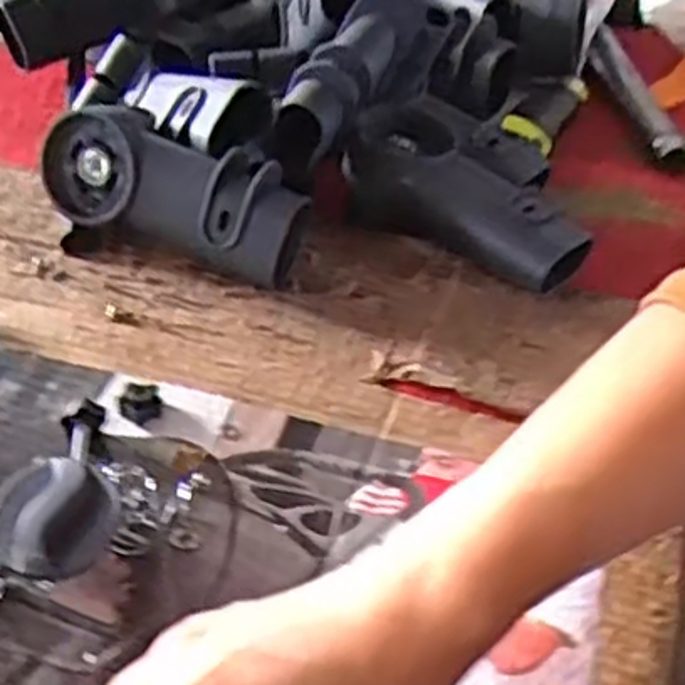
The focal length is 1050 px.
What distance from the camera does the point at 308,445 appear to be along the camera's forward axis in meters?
0.512

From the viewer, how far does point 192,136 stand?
63.3 cm

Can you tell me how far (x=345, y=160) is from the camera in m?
0.680

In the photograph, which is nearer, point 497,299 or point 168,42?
point 497,299

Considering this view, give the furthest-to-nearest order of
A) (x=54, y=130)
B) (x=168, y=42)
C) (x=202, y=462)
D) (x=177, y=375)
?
(x=168, y=42)
(x=54, y=130)
(x=177, y=375)
(x=202, y=462)

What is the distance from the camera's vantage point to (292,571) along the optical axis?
45.3 cm

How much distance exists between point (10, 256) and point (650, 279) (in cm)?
39.1

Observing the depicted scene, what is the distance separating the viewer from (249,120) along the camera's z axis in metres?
0.635

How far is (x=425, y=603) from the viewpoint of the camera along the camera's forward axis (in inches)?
11.18

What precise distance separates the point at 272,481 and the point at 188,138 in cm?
24.3

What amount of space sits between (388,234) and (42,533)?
1.075 ft

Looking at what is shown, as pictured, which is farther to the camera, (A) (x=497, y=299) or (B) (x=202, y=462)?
(A) (x=497, y=299)

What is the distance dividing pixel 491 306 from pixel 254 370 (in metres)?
0.153

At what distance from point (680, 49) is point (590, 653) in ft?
2.186

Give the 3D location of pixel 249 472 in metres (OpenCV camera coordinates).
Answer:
(-0.044, 0.062, 0.493)

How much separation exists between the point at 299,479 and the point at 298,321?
4.92 inches

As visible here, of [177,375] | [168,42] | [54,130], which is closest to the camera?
[177,375]

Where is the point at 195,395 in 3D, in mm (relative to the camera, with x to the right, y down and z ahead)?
(-75, 27, 529)

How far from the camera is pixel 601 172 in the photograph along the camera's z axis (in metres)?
0.772

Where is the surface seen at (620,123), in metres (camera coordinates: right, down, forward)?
(0.195, -0.154, 0.811)

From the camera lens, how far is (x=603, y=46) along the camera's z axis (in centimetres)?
91.4

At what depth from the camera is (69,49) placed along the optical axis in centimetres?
79.8

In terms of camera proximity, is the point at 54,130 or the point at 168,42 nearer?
the point at 54,130
